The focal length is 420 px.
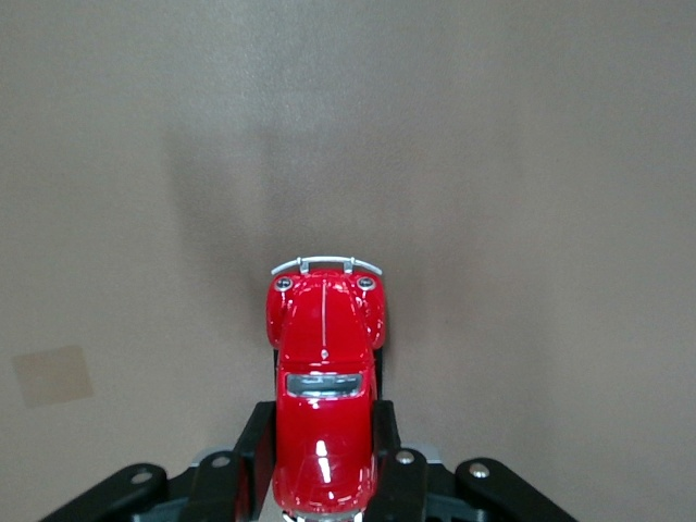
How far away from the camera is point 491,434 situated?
183 millimetres

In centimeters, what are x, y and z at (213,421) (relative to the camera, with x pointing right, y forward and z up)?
(-5.9, 17.9, -6.6)

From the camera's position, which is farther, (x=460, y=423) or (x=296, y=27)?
(x=460, y=423)

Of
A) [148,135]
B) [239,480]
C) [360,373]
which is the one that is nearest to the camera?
[239,480]

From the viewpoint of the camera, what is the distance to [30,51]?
159 millimetres

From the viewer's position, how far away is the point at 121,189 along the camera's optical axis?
6.55 inches

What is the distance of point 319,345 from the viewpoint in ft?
0.473

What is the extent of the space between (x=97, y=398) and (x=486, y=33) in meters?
0.218

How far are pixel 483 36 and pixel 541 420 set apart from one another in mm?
161

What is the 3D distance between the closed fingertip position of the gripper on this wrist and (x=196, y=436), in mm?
59

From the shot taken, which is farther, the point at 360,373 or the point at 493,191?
the point at 493,191

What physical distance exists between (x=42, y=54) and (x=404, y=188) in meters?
0.147

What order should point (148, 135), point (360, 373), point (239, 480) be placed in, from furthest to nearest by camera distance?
1. point (148, 135)
2. point (360, 373)
3. point (239, 480)

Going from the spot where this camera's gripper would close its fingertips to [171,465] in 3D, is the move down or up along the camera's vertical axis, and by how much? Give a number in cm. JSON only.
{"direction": "down", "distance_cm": 2.5}

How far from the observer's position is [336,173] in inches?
6.61

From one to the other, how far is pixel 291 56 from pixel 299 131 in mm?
28

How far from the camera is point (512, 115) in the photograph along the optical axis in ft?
0.548

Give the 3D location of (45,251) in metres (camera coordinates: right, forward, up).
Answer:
(-0.123, 0.168, 0.006)

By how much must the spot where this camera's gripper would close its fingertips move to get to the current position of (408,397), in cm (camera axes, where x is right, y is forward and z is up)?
(3.5, 1.6, 0.6)

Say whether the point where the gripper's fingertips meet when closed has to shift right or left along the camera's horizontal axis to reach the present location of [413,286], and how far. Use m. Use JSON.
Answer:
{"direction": "right", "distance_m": 0.036}

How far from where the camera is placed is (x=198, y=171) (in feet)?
0.546

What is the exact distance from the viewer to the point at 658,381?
18.2cm

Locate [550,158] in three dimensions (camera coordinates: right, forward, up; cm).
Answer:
(8.1, 16.9, 4.3)

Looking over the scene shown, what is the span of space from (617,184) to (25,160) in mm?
237

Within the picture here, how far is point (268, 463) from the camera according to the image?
0.145 meters

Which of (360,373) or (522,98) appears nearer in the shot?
(360,373)

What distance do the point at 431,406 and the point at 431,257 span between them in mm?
64
